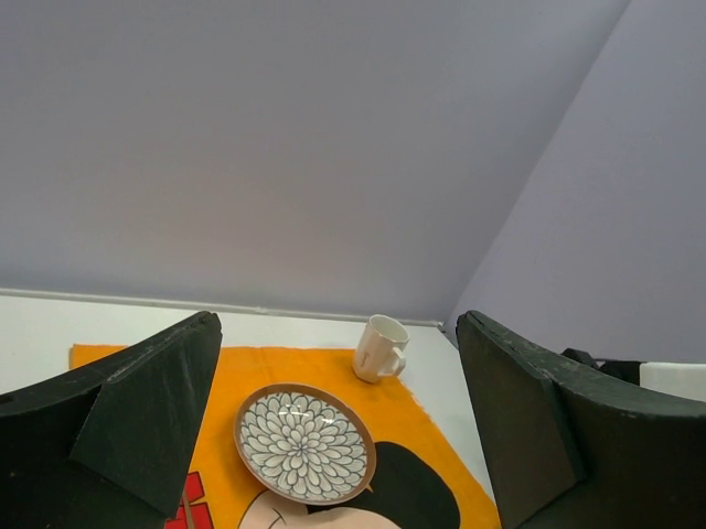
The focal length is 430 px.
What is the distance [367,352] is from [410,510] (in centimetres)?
27.6

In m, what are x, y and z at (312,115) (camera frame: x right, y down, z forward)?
(-0.075, -0.268, 0.741)

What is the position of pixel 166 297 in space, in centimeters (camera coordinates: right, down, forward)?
(-35.9, 5.0, 81.2)

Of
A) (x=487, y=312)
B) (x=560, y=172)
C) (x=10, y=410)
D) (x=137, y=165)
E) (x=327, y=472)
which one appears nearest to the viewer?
(x=10, y=410)

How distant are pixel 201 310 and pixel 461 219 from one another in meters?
0.62

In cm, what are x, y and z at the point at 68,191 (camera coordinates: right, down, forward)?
(-43.5, -12.1, 64.7)

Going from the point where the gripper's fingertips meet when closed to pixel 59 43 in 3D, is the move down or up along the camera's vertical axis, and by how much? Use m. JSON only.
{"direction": "up", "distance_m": 0.309}

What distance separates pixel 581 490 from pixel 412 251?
959 mm

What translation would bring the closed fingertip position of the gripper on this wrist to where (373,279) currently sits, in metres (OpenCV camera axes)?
(0.046, 0.004, 0.867)

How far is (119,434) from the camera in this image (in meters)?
0.09

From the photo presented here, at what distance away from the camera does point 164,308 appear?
78.3 cm

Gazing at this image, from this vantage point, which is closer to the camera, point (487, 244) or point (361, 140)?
point (361, 140)

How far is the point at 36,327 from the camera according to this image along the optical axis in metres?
0.62

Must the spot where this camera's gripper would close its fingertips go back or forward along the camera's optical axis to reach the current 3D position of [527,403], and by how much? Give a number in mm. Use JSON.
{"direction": "back", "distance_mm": 57}

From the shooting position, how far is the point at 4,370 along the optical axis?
543mm

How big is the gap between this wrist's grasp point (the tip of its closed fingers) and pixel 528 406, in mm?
73

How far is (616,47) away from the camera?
2.937ft

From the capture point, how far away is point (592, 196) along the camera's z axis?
0.92m

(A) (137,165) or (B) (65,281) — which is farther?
(B) (65,281)

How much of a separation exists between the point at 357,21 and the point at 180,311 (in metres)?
0.59

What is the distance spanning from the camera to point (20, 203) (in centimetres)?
62.9

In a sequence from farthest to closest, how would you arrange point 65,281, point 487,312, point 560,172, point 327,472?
point 487,312 → point 560,172 → point 65,281 → point 327,472

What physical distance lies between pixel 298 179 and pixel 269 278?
218 millimetres

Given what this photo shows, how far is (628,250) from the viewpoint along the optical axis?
848mm

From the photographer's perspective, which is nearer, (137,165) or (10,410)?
(10,410)

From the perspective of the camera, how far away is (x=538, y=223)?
1.02 m

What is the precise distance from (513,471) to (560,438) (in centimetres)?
3.0
